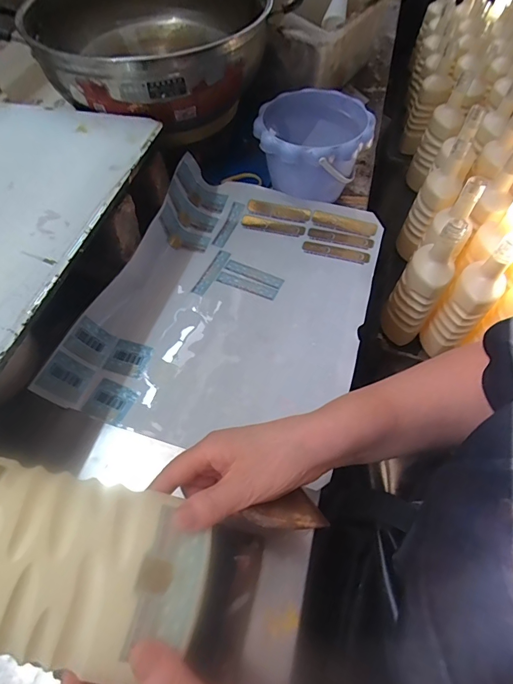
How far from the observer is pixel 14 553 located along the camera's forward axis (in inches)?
8.87

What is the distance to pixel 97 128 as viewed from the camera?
1.581ft

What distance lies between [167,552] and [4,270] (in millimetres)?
296

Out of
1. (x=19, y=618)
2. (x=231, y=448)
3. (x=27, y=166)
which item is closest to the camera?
(x=19, y=618)

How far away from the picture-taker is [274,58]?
2.114 feet

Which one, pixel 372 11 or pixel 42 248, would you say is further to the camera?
pixel 372 11

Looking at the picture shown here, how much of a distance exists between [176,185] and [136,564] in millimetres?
476

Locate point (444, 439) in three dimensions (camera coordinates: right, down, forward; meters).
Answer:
(0.164, 0.085, 0.343)

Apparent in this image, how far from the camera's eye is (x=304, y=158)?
0.490 meters

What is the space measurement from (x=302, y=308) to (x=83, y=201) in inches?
10.89

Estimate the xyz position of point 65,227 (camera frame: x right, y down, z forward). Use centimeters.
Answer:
(-19.2, -11.6, 39.7)

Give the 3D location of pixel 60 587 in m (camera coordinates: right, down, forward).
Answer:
(-0.113, 0.141, 0.227)

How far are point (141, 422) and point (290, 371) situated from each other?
0.174 metres

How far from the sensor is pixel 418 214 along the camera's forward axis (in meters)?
0.818

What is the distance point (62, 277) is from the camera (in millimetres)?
373

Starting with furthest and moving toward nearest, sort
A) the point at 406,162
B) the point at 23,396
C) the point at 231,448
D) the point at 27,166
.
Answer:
1. the point at 406,162
2. the point at 27,166
3. the point at 23,396
4. the point at 231,448

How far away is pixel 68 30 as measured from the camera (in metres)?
0.576

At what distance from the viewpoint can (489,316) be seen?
65.6cm

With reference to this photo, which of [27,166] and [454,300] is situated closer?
[27,166]

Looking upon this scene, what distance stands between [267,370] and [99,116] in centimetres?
38.2

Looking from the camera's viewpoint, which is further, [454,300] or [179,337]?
[454,300]

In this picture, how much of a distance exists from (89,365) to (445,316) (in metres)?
0.567

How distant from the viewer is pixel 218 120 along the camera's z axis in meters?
0.559
